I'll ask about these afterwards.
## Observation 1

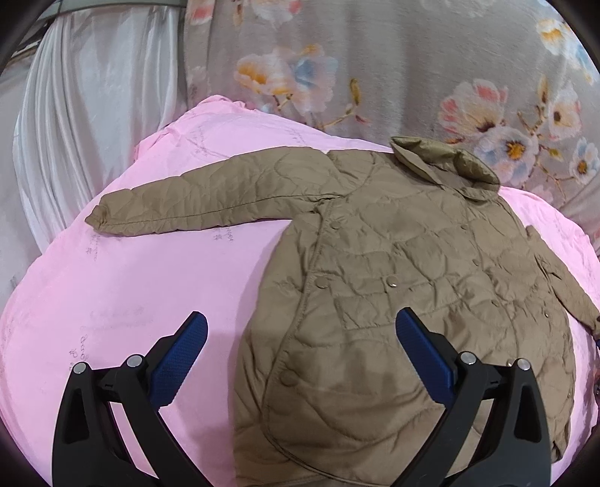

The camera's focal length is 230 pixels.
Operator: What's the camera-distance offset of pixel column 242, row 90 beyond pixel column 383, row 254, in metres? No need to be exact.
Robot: 0.29
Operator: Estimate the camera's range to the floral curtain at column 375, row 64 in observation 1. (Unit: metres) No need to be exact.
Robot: 0.38
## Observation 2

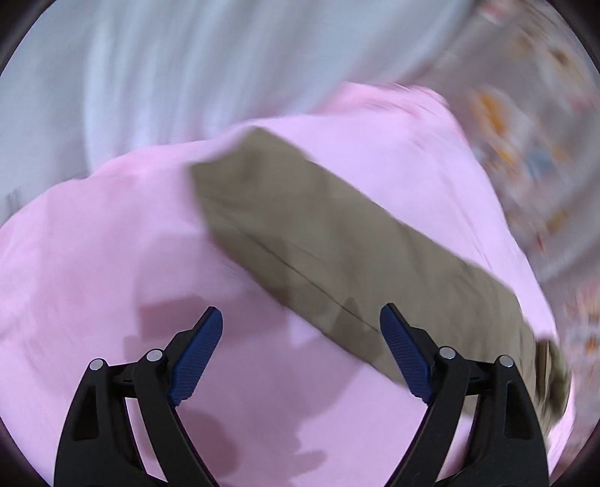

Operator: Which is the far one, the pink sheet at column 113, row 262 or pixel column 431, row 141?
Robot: pixel column 431, row 141
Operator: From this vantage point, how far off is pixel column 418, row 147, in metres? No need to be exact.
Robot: 0.23
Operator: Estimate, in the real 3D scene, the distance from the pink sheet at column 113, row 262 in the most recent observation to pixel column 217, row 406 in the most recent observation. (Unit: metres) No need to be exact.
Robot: 0.11
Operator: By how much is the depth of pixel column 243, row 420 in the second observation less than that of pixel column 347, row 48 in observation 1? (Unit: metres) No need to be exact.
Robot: 0.28
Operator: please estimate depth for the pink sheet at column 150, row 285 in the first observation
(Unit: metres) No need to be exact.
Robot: 0.22
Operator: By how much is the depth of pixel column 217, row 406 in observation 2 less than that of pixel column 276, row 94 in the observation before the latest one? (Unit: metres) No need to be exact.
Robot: 0.43
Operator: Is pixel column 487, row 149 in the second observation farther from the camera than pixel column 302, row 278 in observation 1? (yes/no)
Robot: yes
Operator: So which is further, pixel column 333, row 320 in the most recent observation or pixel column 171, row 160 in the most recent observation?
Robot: pixel column 171, row 160 in the most recent observation
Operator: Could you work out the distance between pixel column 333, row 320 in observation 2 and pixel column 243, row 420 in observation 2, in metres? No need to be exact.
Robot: 0.08
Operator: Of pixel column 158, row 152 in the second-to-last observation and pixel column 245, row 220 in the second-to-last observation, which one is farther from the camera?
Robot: pixel column 158, row 152 in the second-to-last observation
